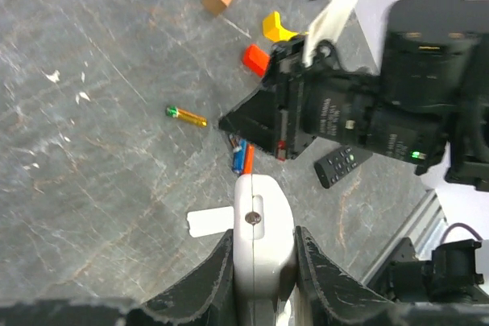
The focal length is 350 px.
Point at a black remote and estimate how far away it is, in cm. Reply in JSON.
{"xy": [341, 162], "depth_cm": 51.3}
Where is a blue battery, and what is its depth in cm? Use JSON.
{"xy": [239, 156], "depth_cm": 38.5}
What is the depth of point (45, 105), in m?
0.268
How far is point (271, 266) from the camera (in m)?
0.106
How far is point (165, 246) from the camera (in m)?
0.312
